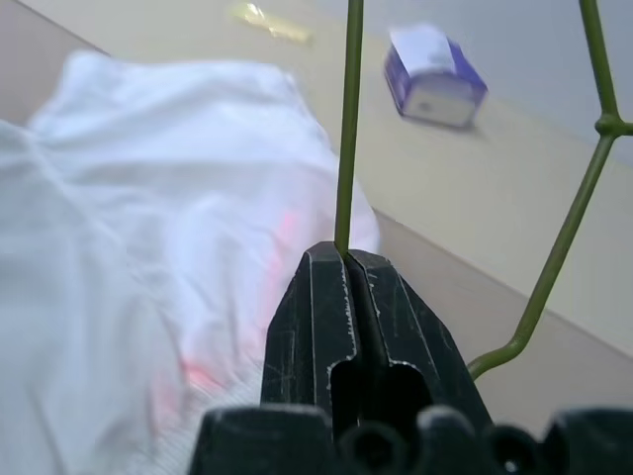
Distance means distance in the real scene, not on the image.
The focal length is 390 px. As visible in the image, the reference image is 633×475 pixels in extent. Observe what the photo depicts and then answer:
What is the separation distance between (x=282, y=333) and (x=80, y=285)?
0.199 m

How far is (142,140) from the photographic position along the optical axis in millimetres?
312

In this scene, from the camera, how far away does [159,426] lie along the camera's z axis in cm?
18.4

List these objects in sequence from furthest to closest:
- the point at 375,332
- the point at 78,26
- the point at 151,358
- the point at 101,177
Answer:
the point at 78,26 > the point at 101,177 > the point at 151,358 > the point at 375,332

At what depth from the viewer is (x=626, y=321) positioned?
34.1 centimetres

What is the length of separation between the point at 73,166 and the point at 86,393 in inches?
6.72

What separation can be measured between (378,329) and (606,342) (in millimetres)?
350

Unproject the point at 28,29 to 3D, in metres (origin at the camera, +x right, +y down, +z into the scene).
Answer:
(-0.290, -0.211, 0.394)

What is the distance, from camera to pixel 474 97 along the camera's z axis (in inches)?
17.46

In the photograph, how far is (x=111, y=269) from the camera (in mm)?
231

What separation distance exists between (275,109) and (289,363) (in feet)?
1.044

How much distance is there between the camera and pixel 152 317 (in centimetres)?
21.6

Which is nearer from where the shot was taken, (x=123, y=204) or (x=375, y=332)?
(x=375, y=332)

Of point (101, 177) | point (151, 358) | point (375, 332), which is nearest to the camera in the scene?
point (375, 332)

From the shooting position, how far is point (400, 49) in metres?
0.462

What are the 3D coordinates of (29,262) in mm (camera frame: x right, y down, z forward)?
(-164, 16, 223)

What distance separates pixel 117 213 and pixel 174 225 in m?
0.039

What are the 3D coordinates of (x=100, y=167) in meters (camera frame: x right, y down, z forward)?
(-0.156, -0.051, 0.286)

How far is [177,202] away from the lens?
0.282 meters

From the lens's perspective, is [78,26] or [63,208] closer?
[63,208]

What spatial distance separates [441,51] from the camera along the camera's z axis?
17.97 inches

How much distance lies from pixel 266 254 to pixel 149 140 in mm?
143
